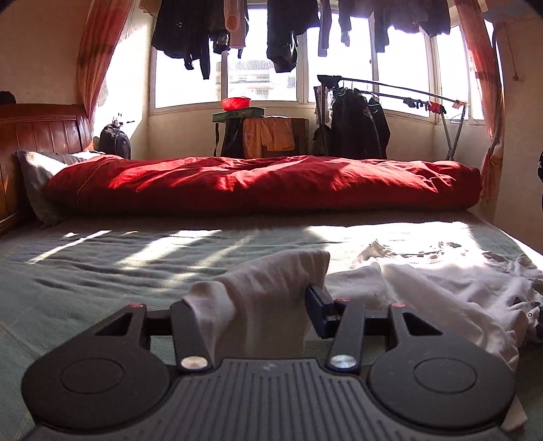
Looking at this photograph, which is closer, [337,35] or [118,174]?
[118,174]

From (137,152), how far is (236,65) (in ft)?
4.169

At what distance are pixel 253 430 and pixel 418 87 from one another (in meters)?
3.183

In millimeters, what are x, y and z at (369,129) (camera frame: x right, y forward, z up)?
(646, 1447, 642)

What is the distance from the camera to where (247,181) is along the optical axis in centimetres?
73.8

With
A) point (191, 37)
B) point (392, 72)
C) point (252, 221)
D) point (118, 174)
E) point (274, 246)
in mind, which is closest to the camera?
point (274, 246)

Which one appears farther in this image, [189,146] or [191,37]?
[189,146]

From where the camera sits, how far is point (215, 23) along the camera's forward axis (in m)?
1.439

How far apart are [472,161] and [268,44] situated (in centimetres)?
202.7

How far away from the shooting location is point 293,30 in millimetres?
1484

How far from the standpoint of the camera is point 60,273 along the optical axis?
384mm

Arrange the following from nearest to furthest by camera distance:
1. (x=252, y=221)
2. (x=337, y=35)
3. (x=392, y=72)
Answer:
(x=252, y=221) < (x=337, y=35) < (x=392, y=72)

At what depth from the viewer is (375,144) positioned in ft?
4.749

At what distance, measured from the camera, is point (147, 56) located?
1972mm

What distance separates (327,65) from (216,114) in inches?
50.13

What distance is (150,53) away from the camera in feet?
6.602

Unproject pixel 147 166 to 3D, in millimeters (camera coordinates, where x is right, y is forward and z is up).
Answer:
(-461, 863, 238)

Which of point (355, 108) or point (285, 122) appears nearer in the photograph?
point (355, 108)

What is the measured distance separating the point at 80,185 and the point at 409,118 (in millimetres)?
2858

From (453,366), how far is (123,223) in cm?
81.1

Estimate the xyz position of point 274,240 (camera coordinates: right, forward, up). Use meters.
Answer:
(0.012, 0.574, -0.024)

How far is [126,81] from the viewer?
169.2cm

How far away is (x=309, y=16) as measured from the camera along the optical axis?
4.635ft
